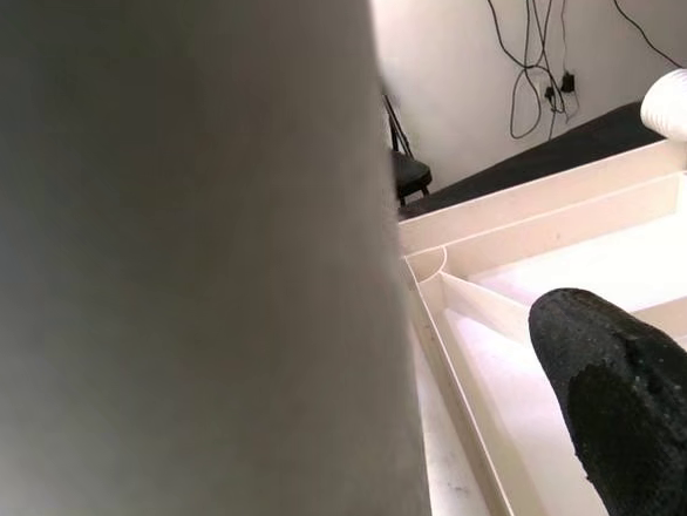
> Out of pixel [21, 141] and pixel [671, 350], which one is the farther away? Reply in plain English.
Pixel [671, 350] sits farther back.
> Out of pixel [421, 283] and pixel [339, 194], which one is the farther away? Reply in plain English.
Pixel [421, 283] sits farther back.
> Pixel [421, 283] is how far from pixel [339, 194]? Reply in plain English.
I get 0.270 m.
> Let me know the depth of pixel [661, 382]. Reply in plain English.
0.064 m from the camera.
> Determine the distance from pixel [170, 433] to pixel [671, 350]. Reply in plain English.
0.071 m or so.
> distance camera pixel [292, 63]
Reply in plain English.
I'd say 0.076 m.
